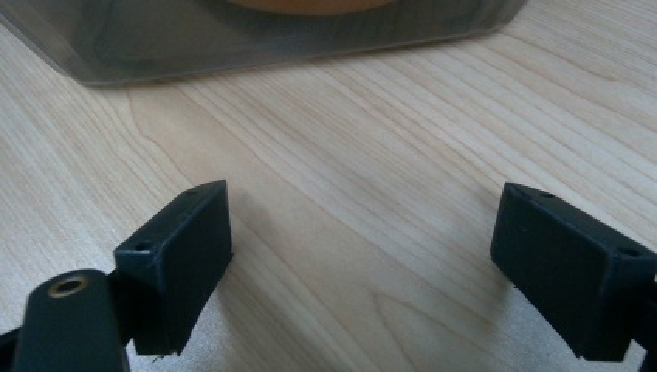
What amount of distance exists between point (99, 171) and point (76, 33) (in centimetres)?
4.5

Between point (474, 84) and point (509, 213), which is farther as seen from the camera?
point (474, 84)

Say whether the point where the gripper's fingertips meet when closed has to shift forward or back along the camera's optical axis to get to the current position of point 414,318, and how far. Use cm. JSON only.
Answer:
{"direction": "back", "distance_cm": 2.0}

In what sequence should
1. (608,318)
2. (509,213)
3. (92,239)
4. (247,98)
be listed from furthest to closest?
(247,98)
(92,239)
(509,213)
(608,318)

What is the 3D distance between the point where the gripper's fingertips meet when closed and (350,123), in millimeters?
32

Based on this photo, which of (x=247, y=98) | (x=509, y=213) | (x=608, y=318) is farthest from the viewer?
(x=247, y=98)

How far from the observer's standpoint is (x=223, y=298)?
0.314ft

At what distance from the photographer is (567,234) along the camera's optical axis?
65 millimetres

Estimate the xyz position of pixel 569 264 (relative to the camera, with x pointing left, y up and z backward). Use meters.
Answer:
(-0.047, -0.015, -0.065)

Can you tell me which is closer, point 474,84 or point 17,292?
point 17,292

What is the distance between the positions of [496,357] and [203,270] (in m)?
0.078

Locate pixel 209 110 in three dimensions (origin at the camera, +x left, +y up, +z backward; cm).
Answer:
(4.5, 2.8, -12.7)

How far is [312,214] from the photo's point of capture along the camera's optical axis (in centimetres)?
10.7

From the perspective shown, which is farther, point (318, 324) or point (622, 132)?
point (622, 132)

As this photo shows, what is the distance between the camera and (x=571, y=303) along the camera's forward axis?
6.5 centimetres

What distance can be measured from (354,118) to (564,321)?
0.087m

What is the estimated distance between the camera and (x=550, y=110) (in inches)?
4.97

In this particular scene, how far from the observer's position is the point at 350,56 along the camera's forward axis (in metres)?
0.140

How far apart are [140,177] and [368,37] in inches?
3.87

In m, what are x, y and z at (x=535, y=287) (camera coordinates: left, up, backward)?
(-0.046, -0.023, -0.074)

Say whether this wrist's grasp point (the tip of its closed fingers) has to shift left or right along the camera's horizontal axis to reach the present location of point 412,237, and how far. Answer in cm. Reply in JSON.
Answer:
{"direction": "right", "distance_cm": 1.7}

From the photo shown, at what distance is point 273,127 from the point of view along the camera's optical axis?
0.123 metres

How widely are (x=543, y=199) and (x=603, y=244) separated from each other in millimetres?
18

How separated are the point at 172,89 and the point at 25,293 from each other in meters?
0.082

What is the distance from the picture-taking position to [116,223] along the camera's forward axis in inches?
4.19

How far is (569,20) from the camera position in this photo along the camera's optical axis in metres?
0.150

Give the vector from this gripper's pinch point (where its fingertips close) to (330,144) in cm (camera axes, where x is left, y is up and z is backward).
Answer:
(0.8, 2.1, -0.7)
